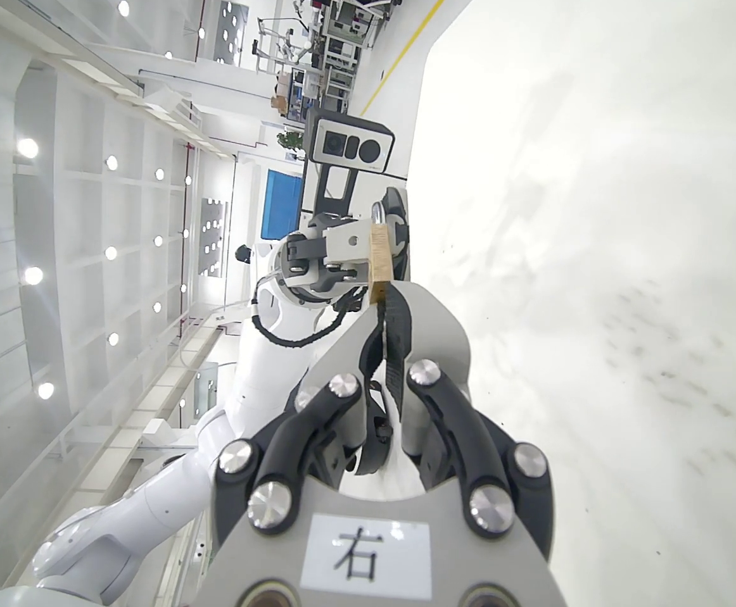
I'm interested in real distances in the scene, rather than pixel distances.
d(the spot at pixel (145,340), the spot at pixel (441,69)): 6.2 m
distance camera to the spot at pixel (153,257): 5.2 m
farthest of the spot at pixel (71,99) and the spot at pixel (613,169): The spot at pixel (71,99)
depth of the spot at pixel (141,584): 3.8 m
farther item, the spot at pixel (624,576) vs the spot at pixel (441,69): The spot at pixel (441,69)
